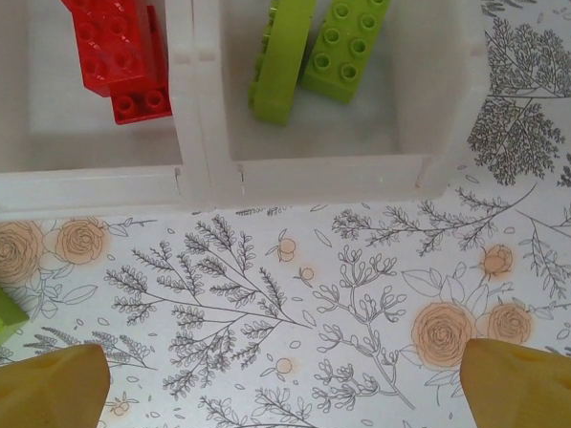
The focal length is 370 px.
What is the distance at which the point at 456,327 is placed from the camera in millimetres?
223

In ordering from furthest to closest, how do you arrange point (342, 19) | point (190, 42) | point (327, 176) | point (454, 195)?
1. point (454, 195)
2. point (342, 19)
3. point (327, 176)
4. point (190, 42)

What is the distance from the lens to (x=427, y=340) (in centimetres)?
22.1

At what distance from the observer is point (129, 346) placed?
21.1 cm

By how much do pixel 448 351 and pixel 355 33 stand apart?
0.193m

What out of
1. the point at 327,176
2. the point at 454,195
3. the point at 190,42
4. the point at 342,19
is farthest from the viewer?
the point at 454,195

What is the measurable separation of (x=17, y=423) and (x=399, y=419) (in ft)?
0.684

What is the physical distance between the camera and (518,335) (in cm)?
22.5

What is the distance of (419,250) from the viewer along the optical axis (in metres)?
0.226

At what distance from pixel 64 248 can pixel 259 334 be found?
0.408 ft

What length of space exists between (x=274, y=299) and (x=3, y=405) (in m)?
0.163

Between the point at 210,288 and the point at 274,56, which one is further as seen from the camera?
the point at 210,288

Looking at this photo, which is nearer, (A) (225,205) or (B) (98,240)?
(A) (225,205)

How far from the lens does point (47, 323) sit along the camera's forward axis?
21.0 centimetres

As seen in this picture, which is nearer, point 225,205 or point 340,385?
point 225,205

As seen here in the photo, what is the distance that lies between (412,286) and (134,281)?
16.5 centimetres

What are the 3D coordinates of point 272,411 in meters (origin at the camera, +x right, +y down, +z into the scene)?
(-0.008, 0.114, 0.212)

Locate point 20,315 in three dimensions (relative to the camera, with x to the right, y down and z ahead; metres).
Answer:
(-0.149, 0.057, 0.205)

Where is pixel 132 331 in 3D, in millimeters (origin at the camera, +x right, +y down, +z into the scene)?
(-88, 68, 212)

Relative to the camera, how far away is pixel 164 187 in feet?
0.593

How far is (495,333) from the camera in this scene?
224 millimetres

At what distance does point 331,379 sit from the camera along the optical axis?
0.216m

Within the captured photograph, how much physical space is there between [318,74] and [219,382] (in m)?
0.183
